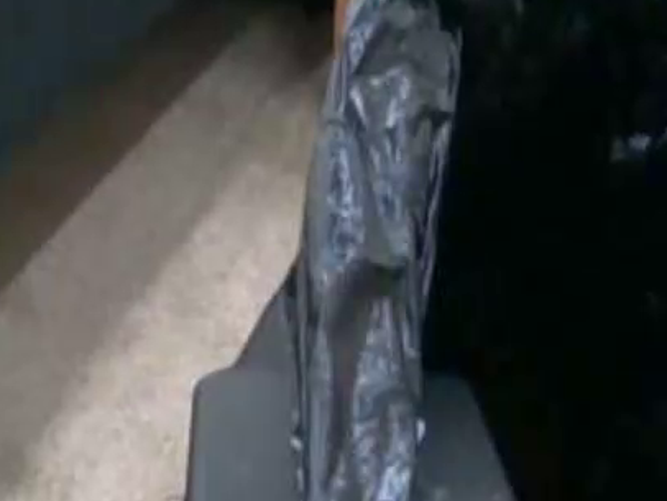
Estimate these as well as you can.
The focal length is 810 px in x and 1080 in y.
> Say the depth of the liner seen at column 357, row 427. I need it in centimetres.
10.1 cm
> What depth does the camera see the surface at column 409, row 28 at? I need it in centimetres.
13.0 cm
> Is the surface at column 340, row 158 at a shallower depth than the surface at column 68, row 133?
yes
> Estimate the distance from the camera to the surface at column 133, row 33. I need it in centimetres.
81.6 cm
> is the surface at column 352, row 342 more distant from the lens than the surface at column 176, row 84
no
